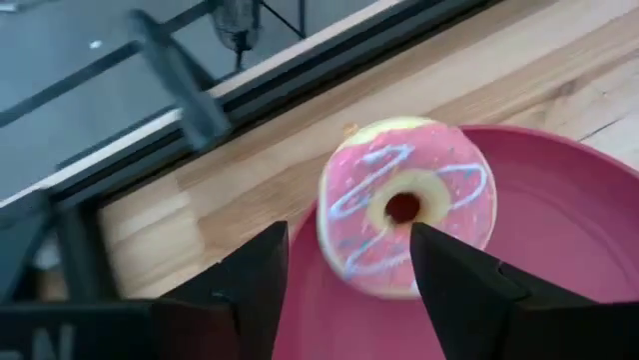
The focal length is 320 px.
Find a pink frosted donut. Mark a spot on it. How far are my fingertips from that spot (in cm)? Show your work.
Where the fingertips would meet: at (352, 240), depth ≈ 11.0 cm
Pink frosted donut: at (404, 204), depth ≈ 14.2 cm
Ahead = object depth - fingertip depth = 14.2 - 11.0 = 3.2 cm
Right of the fingertips ≈ 2.6 cm
Down from the fingertips ≈ -1.0 cm
Straight-line distance = √(ahead² + right² + down²) = √(3.2² + 2.6² + (-1.0)²) = 4.2 cm
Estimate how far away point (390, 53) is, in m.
0.193
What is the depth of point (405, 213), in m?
0.143
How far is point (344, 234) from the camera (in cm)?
13.6
